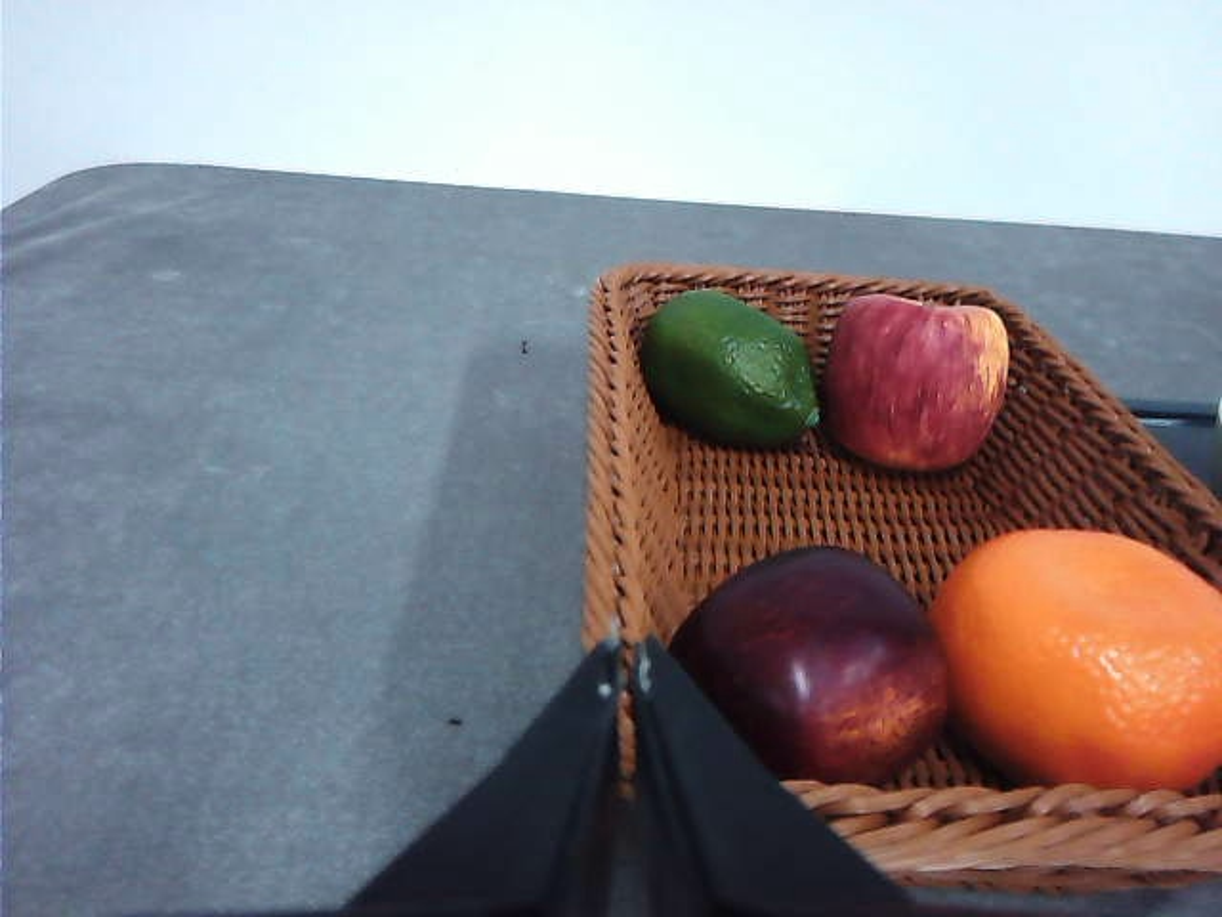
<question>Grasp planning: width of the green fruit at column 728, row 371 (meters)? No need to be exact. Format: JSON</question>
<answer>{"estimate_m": 0.06}</answer>
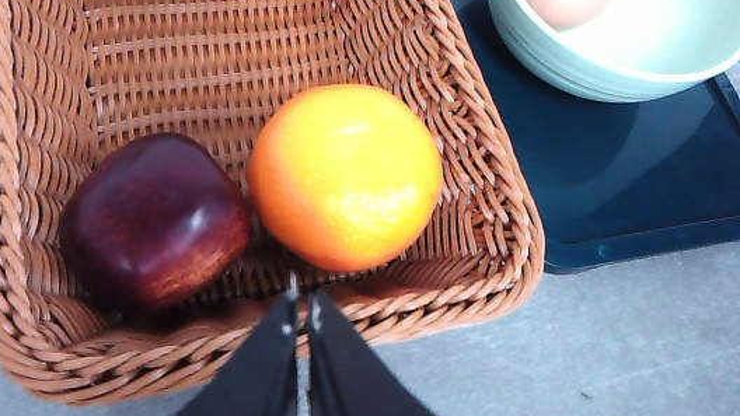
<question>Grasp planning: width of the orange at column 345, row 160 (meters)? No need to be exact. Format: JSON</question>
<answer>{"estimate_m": 0.07}</answer>
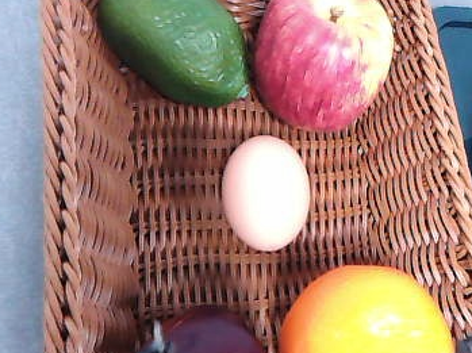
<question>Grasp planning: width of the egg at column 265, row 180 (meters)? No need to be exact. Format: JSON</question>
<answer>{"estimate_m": 0.04}</answer>
